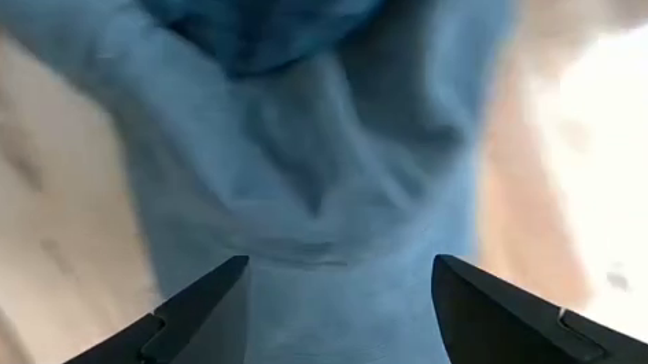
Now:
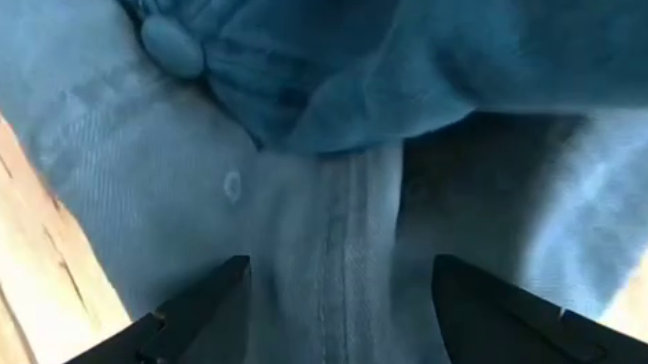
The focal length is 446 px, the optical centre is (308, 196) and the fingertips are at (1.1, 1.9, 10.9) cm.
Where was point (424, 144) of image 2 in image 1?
[347, 39]
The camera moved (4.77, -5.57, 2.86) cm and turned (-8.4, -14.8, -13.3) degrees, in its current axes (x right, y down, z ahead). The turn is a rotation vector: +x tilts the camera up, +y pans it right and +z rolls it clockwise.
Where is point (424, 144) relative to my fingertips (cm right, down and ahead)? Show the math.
In image 1: (347, 39)
Lens distortion: small
With the camera's turn undone = (347, 39) rotated by (8.4, 14.8, 13.3) degrees = (524, -24)
Parallax in y = -24 − 144 = -168 px
Pixels from centre = -24 − 196 = -220 px
Depth = (focal length × move down − pixels from centre × move ahead) ÷ parallax = (446 × (-5.57) − (-220) × 2.86) ÷ (-168) = (-2484.22 − (-629.2)) ÷ (-168) = -1855.02 ÷ (-168) = 11.0 cm
Right of the camera = (x − centre x) × depth ÷ focal length = (424 − 308) × 11.0 ÷ 446 = 2.9 cm
Down from the camera = (y − centre y) × depth ÷ focal length = (144 − 196) × 11.0 ÷ 446 = -1.3 cm
From the fingertips = (right, down, depth) − fingertips = (2.9, -1.3, 11.0) − (1.1, 1.9, 10.9) = (1.8, -3.2, 0.1) cm
Between the fingers? no
